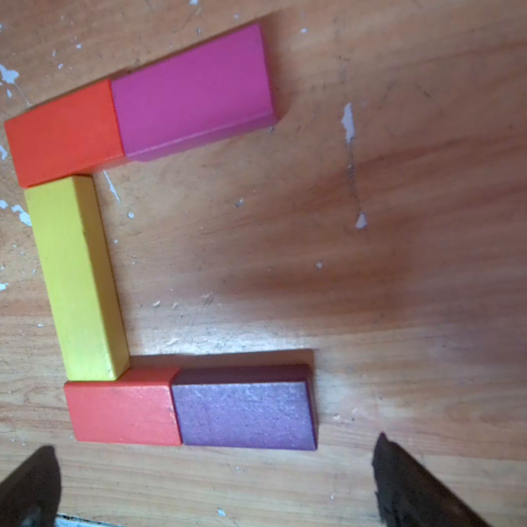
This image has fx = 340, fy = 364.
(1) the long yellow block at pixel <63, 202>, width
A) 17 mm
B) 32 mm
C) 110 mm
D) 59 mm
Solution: B
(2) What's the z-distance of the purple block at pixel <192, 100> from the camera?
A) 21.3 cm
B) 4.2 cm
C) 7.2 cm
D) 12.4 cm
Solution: D
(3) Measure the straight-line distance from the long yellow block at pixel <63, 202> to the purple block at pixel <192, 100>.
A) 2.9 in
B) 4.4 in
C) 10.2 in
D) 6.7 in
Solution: A
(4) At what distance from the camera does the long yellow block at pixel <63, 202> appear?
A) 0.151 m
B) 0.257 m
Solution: A
